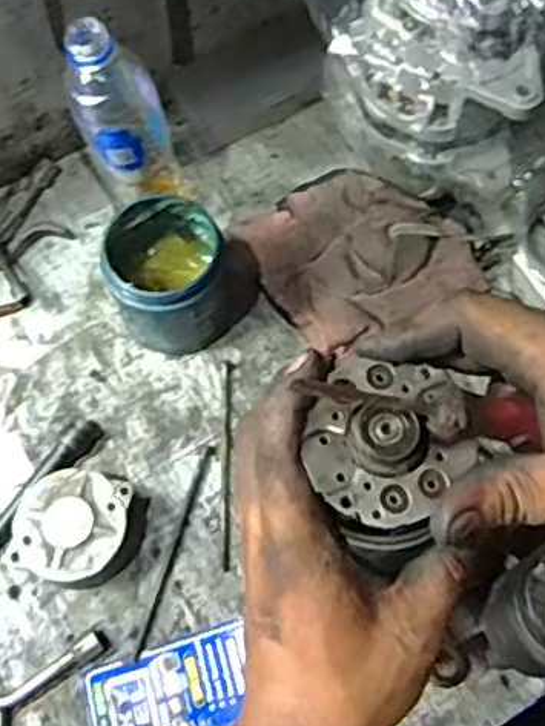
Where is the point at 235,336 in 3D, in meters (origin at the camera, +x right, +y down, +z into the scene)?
(-0.030, -0.022, 0.714)

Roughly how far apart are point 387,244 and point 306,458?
1.255 feet

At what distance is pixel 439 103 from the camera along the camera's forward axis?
651 mm

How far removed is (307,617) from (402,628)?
0.040m

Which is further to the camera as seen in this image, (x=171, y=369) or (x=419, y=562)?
(x=171, y=369)

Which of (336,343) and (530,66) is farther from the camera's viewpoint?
(336,343)

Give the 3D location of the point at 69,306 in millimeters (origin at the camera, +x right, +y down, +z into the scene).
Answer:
(-170, -48, 728)

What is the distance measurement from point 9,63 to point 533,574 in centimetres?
53.2

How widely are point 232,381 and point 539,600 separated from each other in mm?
362

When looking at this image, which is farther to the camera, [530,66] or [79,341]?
[79,341]

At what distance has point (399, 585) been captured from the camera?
0.363m

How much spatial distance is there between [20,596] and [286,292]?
313 mm

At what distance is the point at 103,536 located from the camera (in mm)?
614

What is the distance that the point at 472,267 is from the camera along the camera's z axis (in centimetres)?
71.3

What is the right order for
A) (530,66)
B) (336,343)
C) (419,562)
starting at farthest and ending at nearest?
(336,343), (530,66), (419,562)

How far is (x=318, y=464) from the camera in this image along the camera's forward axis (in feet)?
1.137

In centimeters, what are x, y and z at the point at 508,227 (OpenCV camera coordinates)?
(20.1, -11.5, 74.4)

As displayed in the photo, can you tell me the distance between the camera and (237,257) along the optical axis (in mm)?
739

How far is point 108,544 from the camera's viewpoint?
24.18 inches

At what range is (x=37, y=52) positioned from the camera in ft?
2.194

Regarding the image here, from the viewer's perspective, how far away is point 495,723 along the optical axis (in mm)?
599

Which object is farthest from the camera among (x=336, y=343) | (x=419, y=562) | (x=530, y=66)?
(x=336, y=343)

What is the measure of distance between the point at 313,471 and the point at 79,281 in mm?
445
